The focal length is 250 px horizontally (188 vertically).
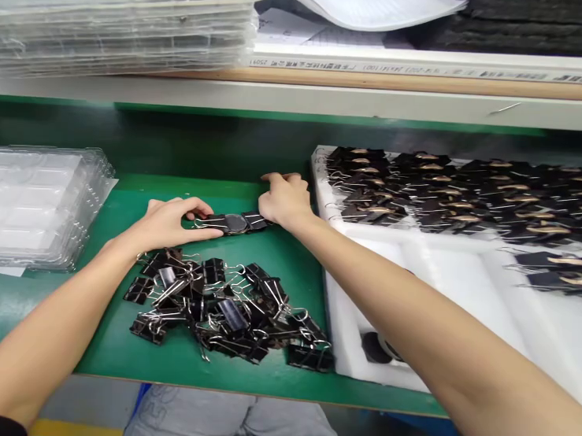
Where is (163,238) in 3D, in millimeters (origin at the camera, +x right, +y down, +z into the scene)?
(-153, 34, 284)

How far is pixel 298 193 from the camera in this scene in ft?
1.34

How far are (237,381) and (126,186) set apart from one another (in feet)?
1.30

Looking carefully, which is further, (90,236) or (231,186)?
(231,186)

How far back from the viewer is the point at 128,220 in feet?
1.08

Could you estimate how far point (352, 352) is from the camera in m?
0.30

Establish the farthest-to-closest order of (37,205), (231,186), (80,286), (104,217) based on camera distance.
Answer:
(231,186)
(104,217)
(37,205)
(80,286)

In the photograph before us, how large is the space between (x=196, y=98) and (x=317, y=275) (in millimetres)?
334

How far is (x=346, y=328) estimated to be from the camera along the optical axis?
1.045 ft

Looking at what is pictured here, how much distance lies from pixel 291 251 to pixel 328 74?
0.905 feet

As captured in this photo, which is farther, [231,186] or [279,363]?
[231,186]

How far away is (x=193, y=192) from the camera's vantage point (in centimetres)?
41.7

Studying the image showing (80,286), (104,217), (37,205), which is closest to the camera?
(80,286)

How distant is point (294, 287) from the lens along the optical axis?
1.210 ft

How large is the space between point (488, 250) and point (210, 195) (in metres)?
0.40

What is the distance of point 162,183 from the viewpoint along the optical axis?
0.40m

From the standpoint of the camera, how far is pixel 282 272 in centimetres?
37.7

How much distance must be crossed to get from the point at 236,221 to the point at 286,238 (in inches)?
3.38

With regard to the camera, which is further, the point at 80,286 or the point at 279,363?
the point at 279,363

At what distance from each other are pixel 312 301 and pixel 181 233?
20.8cm

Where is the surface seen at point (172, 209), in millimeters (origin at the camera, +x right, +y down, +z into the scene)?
(-144, -17, 292)

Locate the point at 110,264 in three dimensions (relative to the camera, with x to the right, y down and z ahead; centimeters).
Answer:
(-19.2, 6.9, 22.6)

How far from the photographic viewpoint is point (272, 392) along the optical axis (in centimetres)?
27.7
